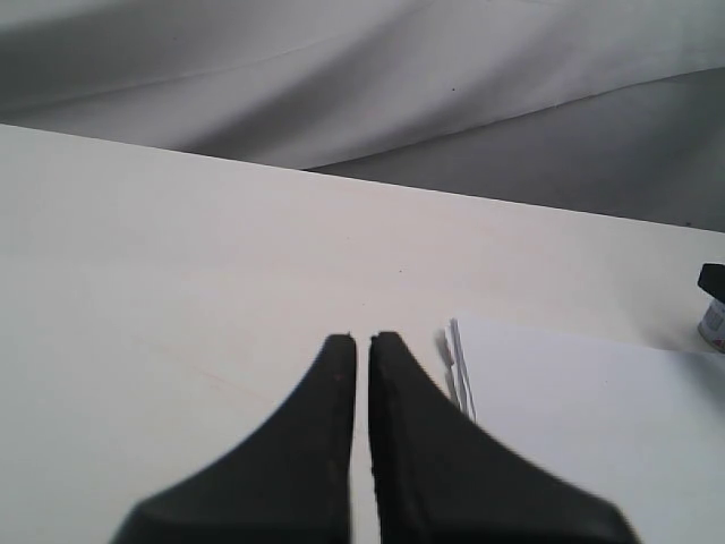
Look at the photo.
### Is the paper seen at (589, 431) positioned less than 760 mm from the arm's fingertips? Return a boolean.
true

